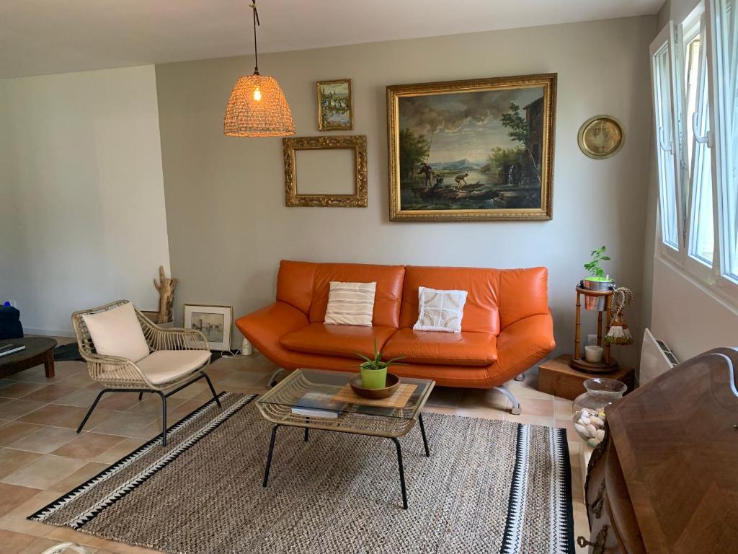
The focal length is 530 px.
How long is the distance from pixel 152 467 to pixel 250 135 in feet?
6.47

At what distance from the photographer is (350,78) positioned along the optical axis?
172 inches

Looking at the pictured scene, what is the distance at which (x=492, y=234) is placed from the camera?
4227 millimetres

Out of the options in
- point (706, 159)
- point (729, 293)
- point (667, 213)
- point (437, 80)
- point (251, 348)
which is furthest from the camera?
point (251, 348)

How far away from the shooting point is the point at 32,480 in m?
2.84

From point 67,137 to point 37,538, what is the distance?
4.17 m

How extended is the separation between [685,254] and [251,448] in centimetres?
267

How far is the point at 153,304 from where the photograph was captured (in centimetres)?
525

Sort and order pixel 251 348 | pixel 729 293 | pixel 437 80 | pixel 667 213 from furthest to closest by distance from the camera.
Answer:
pixel 251 348 → pixel 437 80 → pixel 667 213 → pixel 729 293

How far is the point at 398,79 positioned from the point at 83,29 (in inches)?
92.2

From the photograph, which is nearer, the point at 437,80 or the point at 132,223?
the point at 437,80

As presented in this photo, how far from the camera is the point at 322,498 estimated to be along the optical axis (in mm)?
2586

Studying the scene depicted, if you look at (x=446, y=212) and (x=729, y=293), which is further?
(x=446, y=212)

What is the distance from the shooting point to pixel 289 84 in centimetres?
452

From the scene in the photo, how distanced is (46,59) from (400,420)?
176 inches

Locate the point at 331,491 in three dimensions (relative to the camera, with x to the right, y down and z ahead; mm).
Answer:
(-191, 1080, 2646)

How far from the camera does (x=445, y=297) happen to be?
3.98 meters

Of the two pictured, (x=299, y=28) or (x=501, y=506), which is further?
(x=299, y=28)

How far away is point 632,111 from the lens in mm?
3801

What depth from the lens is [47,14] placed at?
11.3ft

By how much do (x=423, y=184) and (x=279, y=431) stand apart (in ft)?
7.31

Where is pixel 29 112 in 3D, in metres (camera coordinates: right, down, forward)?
(-3.45, -1.67, 5.34)

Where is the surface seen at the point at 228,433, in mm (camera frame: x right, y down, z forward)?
(-893, 989, 3328)
